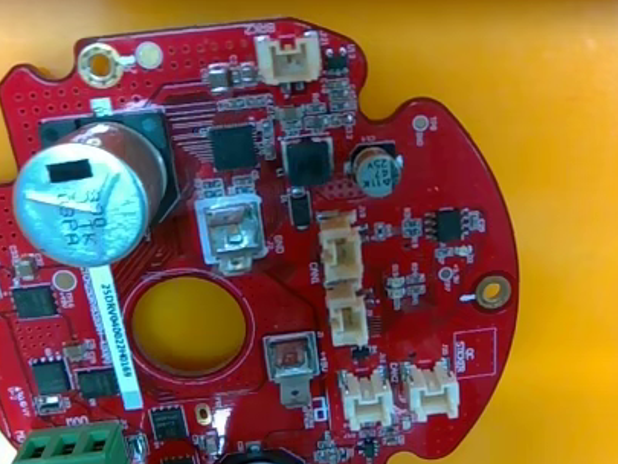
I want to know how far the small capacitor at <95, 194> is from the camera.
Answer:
About 7.2 cm from the camera.
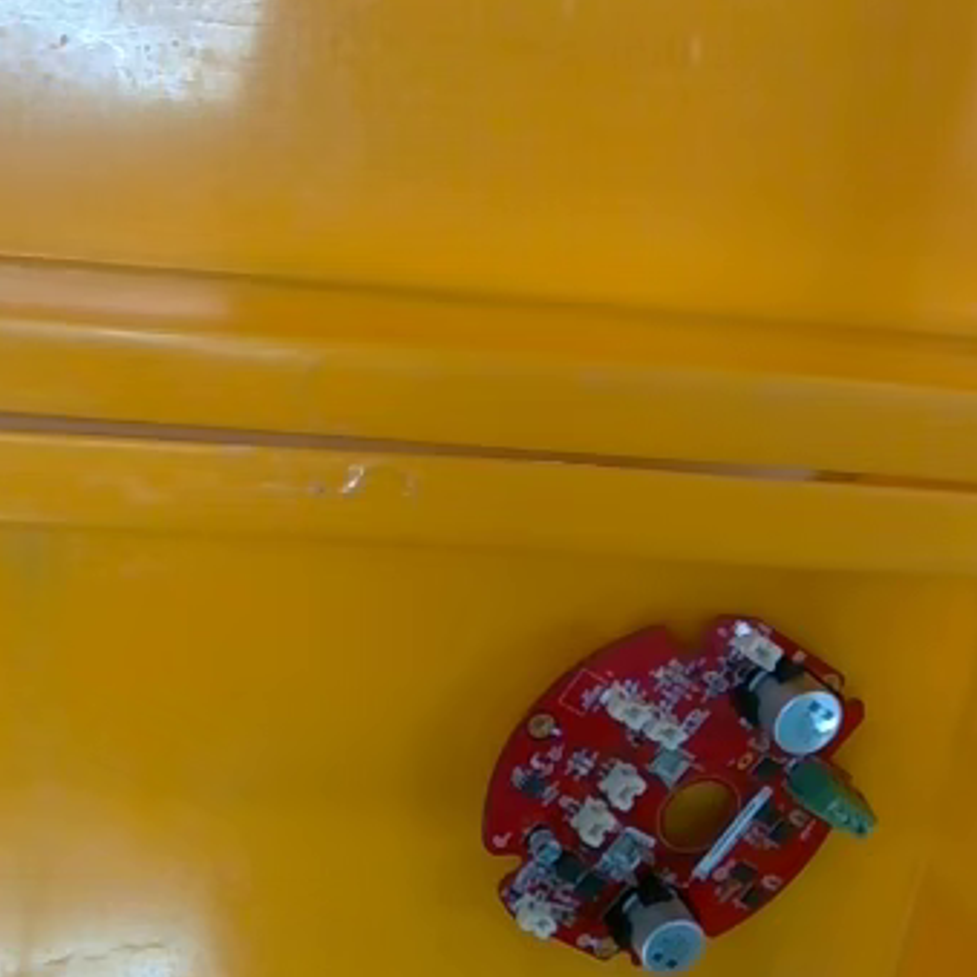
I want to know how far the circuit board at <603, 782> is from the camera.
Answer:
About 25.9 cm from the camera.
